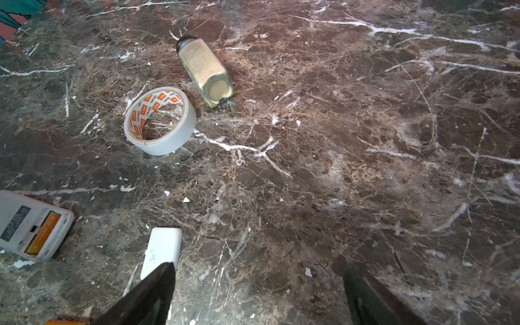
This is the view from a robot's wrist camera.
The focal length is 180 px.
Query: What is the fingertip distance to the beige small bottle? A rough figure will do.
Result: Approximately 9 in.
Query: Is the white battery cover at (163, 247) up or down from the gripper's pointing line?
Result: Down.
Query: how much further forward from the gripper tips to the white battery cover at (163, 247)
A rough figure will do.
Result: Approximately 3 in.
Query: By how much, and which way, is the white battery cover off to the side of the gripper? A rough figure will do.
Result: Left by 4 in.
